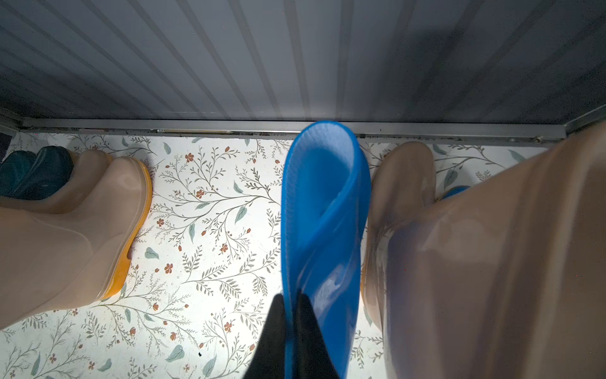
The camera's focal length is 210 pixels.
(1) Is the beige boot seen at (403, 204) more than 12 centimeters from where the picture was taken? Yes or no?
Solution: yes
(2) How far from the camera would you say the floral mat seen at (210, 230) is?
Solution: 37.9 centimeters
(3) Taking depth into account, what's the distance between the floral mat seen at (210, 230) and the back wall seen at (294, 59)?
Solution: 29.1 centimeters
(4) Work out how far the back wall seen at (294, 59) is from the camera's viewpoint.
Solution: 27.6 centimeters
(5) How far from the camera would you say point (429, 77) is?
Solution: 27.9 centimeters
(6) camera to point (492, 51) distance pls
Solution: 23.4 centimeters
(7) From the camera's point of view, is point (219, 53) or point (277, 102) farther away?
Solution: point (277, 102)
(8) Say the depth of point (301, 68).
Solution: 28.9 centimeters
